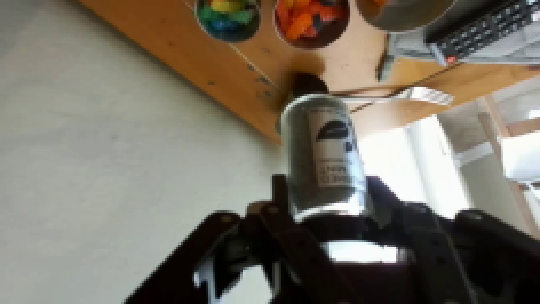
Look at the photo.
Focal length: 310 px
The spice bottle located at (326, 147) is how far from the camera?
14.8 centimeters
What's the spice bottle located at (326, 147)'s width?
3.7 centimeters
